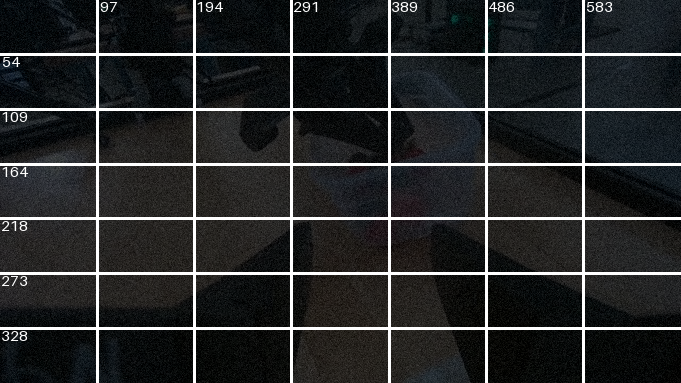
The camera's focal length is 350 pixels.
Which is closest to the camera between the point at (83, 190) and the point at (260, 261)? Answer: point at (260, 261)
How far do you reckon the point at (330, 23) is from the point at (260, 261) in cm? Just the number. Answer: 24.1
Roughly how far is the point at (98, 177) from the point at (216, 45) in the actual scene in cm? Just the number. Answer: 226.3
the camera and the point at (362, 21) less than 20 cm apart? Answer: no
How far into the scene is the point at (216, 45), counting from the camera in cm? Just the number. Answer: 242.8
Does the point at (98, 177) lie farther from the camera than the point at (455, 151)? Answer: yes
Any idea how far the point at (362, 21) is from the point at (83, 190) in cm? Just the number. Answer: 40.4
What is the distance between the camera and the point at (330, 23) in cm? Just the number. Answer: 26.9
